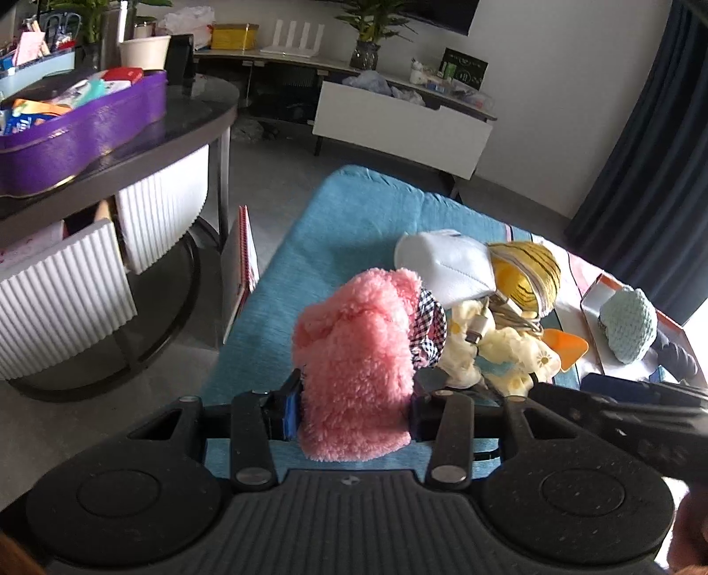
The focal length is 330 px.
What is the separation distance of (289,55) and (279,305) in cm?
109.3

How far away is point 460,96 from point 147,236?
103.3 cm

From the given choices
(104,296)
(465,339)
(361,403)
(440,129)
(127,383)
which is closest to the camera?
(361,403)

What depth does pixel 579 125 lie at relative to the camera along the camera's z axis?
1048 millimetres

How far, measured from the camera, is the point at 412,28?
2.938ft

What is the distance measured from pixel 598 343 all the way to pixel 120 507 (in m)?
0.36

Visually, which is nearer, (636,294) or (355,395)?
(355,395)

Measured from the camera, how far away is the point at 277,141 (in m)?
1.22

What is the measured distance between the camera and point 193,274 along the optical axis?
2.029ft

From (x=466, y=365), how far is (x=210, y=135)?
1.168 ft

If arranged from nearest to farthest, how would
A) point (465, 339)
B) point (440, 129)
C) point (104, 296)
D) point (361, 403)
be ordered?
point (361, 403), point (465, 339), point (104, 296), point (440, 129)

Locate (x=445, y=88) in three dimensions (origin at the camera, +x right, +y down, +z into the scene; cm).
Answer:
(27.3, -70.2, 90.5)

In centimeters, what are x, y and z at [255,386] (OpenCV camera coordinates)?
(-5.8, 4.7, 16.9)

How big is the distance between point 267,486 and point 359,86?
1010mm

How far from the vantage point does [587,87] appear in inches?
35.85

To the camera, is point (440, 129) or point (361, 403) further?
point (440, 129)

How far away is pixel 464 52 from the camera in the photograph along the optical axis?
94.2 cm

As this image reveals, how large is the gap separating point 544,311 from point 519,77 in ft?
4.08

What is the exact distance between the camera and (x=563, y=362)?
0.21 m

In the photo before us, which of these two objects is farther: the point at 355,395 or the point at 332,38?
the point at 332,38

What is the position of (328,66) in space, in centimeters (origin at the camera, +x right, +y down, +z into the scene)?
(-10.7, -72.7, 83.1)

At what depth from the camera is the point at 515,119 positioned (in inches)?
43.59

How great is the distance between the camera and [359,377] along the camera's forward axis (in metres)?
0.11
